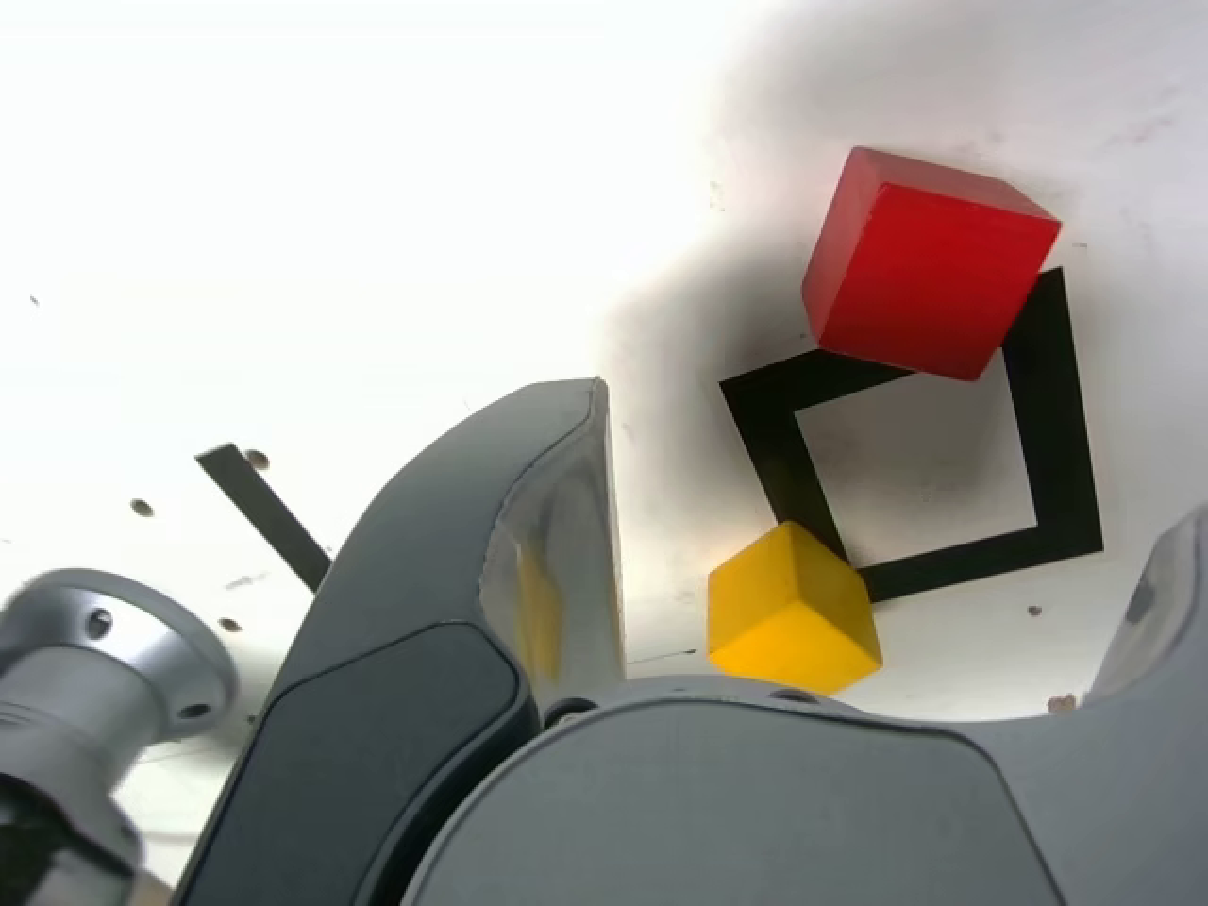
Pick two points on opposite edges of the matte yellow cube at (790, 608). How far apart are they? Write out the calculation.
True size ≈ 5.5 cm
Edges: (710, 608), (871, 608)
Apparent size = 871 - 710 = 161 px
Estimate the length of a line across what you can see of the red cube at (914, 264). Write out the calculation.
True size ≈ 5.1 cm
Edges: (821, 234), (1024, 301)
Apparent size = sqrt((1024 - 821)^2 + (301 - 234)^2) = 214 px
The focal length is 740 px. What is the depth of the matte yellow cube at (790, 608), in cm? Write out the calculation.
Depth = focal length * true size / apparent size = 740 * 5.5 / 161 = 25.3 cm
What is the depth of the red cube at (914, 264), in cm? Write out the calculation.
Depth = focal length * true size / apparent size = 740 * 5.1 / 214 = 17.6 cm
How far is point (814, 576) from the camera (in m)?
0.243
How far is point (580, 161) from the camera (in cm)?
19.9
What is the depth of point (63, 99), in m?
0.207
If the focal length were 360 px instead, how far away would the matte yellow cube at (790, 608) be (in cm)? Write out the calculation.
Depth = focal length * true size / apparent size = 360 * 5.5 / 161 = 12.3 cm
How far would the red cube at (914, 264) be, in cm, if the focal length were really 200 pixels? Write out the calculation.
Depth = focal length * true size / apparent size = 200 * 5.1 / 214 = 4.8 cm
